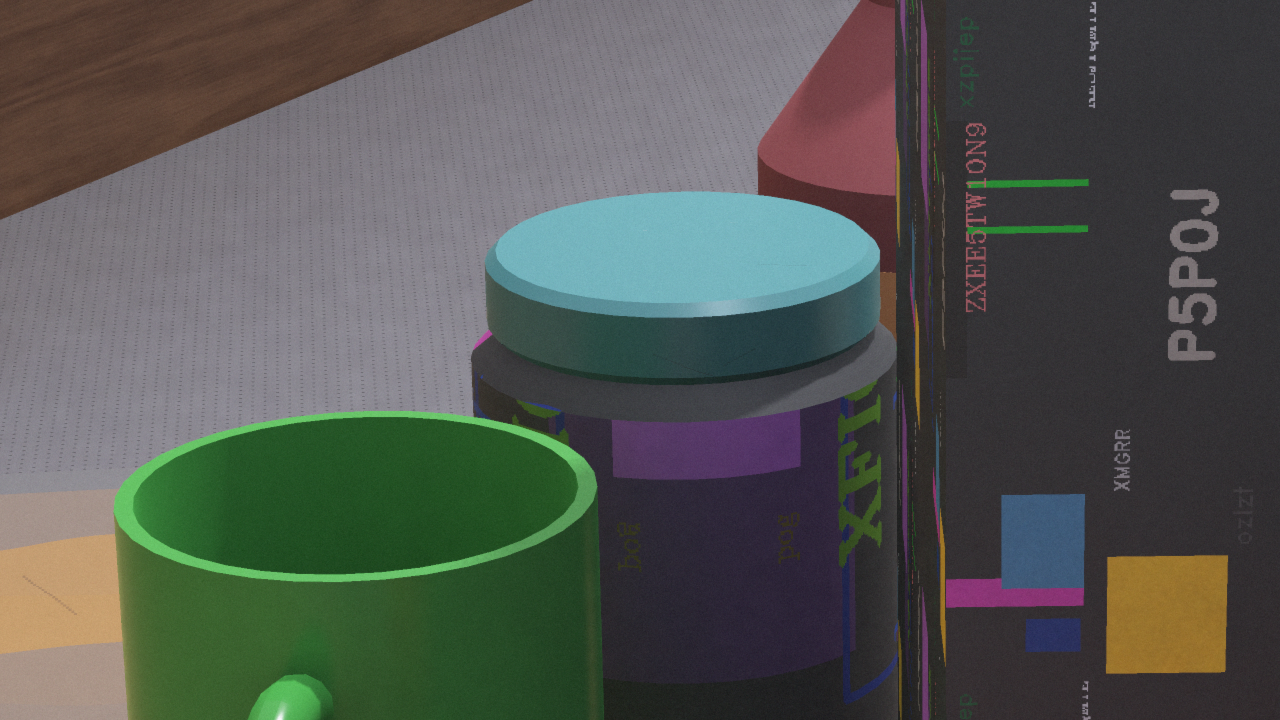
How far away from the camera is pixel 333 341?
3.788 meters

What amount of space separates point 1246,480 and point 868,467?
22.5cm

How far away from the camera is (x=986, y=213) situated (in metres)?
0.509

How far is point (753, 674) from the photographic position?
0.738 metres

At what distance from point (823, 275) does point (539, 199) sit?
11.391ft

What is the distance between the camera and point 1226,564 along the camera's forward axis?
20.61 inches

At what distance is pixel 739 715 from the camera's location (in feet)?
2.425

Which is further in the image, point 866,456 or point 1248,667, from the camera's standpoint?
point 866,456

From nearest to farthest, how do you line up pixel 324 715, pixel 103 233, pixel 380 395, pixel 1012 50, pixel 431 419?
1. pixel 1012 50
2. pixel 324 715
3. pixel 431 419
4. pixel 380 395
5. pixel 103 233

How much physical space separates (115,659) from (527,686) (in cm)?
24.7

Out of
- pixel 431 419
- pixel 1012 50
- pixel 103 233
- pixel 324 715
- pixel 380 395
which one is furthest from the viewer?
pixel 103 233

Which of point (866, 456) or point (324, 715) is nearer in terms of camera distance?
point (324, 715)

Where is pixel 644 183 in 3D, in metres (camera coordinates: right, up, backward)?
(0.005, 0.179, -4.243)

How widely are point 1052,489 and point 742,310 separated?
0.665 ft

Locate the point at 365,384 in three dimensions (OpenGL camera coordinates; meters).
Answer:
(-0.241, -0.022, -3.673)

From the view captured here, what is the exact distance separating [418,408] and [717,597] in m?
2.886

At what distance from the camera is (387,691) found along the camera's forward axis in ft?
2.089

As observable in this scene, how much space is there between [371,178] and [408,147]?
11.7cm

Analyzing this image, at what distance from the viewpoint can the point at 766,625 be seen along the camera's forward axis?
735mm

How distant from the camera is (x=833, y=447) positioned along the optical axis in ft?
2.403

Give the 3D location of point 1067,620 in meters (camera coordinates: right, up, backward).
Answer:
(0.054, -0.033, -0.526)

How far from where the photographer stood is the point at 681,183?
4.240 meters
